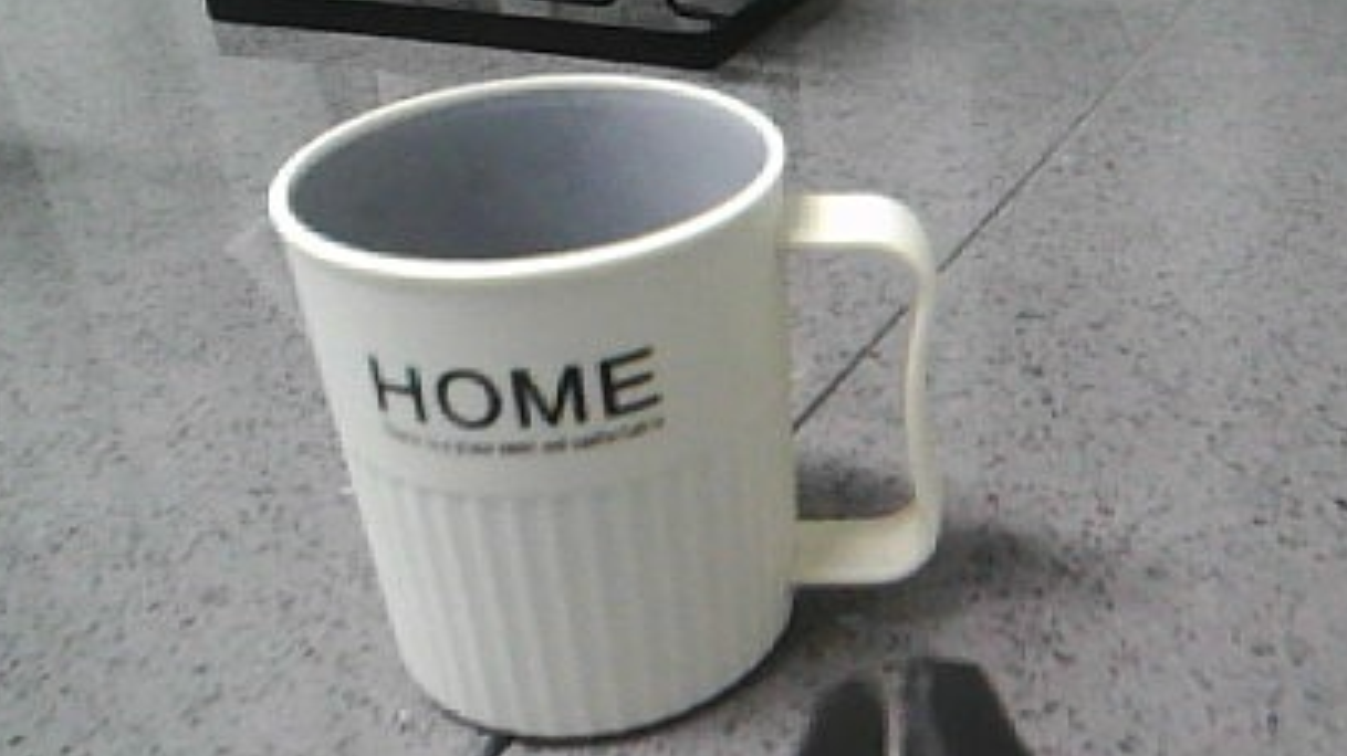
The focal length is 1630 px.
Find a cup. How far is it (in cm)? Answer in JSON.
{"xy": [535, 266], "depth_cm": 23.3}
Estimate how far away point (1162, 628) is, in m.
0.309
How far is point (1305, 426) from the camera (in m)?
0.367
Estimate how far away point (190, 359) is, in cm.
41.2
